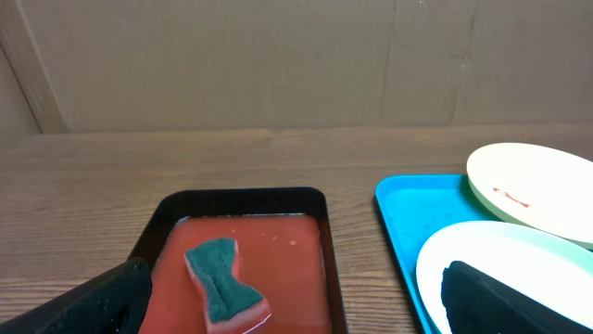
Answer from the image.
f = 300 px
The forward distance from the fingertips along the gripper's axis to the turquoise tray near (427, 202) is 0.259 m.
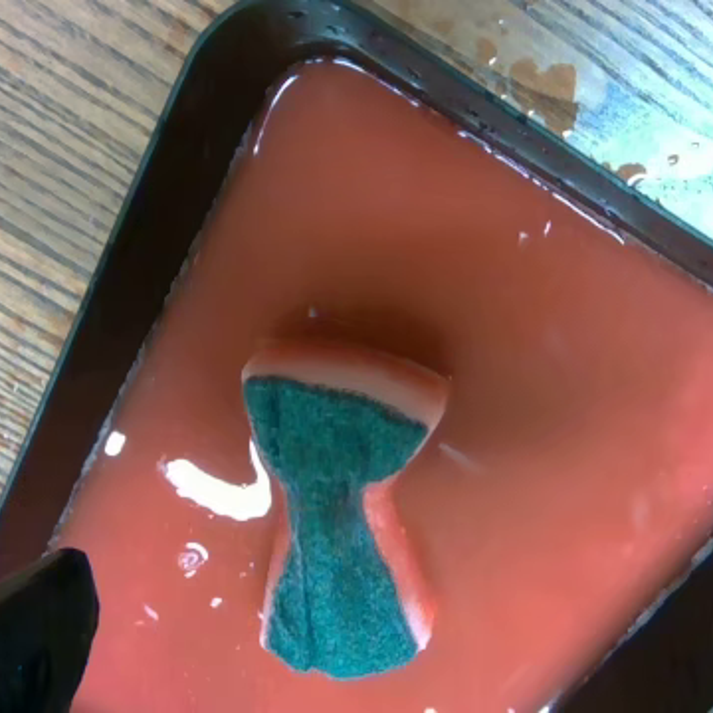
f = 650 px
The forward distance from the fingertips along the gripper's axis to the sponge is 0.067 m.
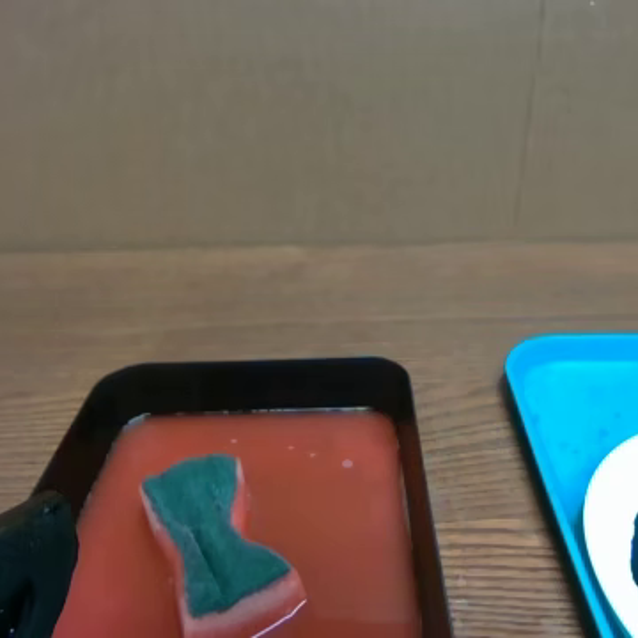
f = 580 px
The forward distance from the fingertips along the gripper's axis to the small wet reddish sponge is 0.092 m.
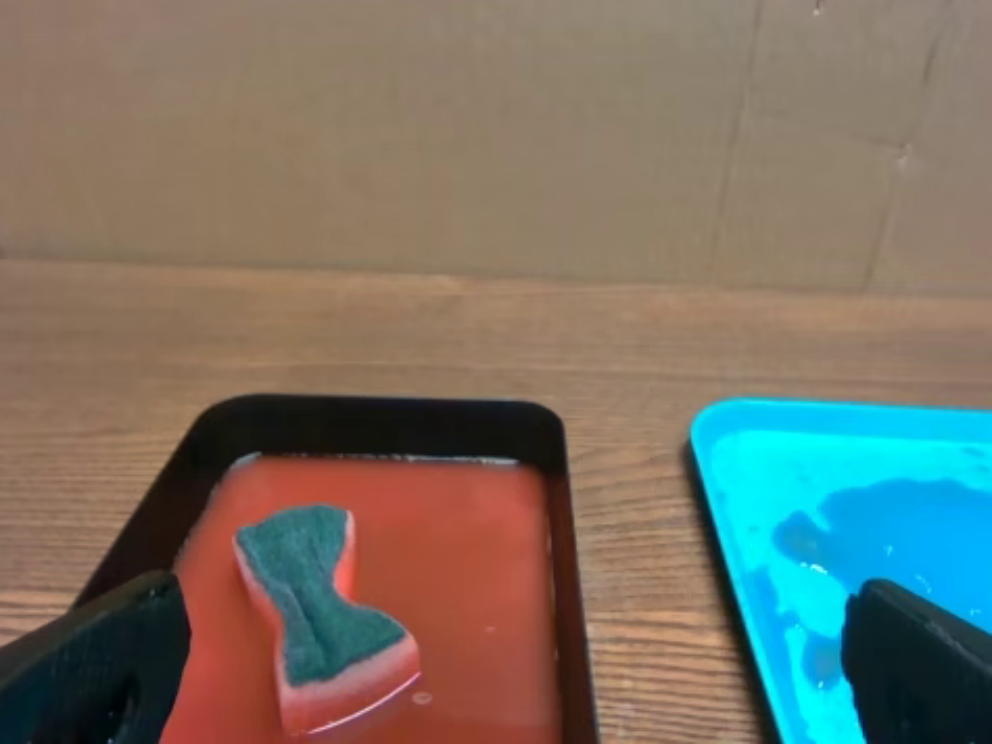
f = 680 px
The forward distance from the fingertips along the gripper's axis to the tray near (262, 423) is 0.239 m.
